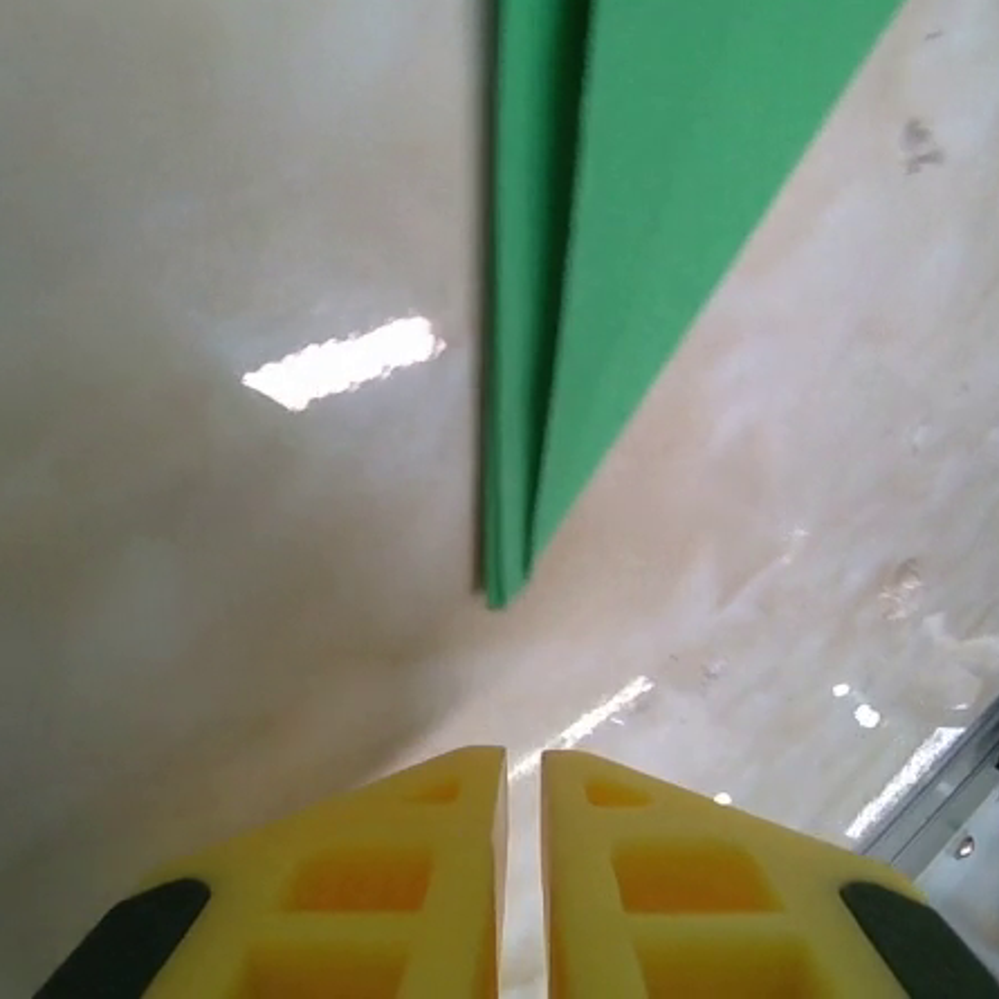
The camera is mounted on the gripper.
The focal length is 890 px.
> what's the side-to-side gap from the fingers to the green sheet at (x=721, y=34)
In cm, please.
Looks like 1.8 centimeters to the right.
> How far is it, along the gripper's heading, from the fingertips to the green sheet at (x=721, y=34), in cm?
Approximately 2.4 centimeters.
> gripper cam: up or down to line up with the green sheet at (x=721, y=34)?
In the picture, up.
